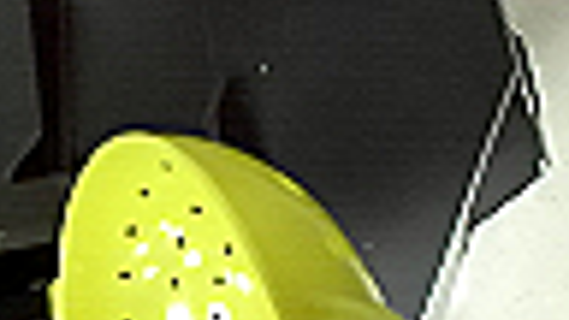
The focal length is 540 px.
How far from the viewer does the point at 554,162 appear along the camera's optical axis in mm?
651

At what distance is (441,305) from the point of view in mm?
419

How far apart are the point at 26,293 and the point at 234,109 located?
0.25 metres

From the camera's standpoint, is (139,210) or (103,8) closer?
(139,210)

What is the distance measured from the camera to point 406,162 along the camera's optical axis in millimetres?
400

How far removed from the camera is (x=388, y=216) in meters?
0.40

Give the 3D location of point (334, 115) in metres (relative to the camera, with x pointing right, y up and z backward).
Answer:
(0.039, 0.035, -0.424)

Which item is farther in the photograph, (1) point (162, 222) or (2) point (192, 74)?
(2) point (192, 74)

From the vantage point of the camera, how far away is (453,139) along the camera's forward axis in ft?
1.28

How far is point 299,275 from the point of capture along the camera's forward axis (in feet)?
0.44

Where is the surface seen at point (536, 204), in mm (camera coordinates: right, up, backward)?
(305, -54, -656)

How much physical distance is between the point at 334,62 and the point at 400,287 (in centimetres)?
18.1

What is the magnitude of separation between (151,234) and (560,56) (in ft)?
1.97

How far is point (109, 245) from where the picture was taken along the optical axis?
209 millimetres

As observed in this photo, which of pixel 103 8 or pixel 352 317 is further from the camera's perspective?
pixel 103 8

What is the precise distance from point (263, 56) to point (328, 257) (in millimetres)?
327

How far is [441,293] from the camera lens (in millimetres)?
401
